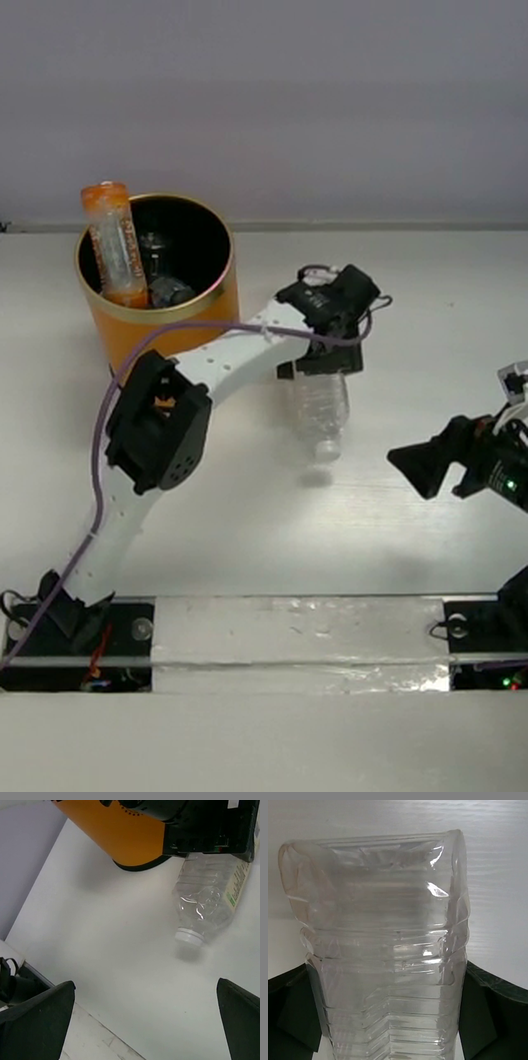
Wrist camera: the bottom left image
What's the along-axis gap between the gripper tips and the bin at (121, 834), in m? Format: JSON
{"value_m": 0.331}
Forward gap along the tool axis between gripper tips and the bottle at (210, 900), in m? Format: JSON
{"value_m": 0.176}
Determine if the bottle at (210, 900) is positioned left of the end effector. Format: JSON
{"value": false}
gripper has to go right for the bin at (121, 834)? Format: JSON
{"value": false}
